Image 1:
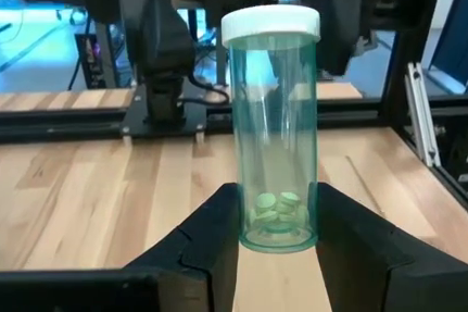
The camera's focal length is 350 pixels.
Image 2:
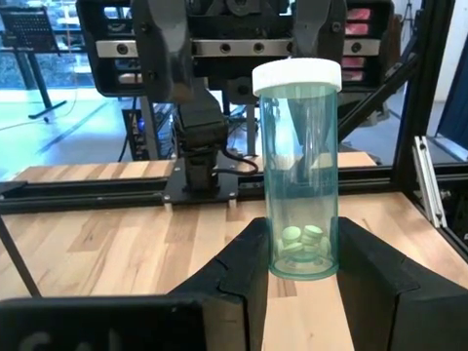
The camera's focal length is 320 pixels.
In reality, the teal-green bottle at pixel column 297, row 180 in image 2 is 23 mm wide.
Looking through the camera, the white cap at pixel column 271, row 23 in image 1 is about 87 mm away.
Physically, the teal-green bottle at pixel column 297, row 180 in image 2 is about 65 mm in length.
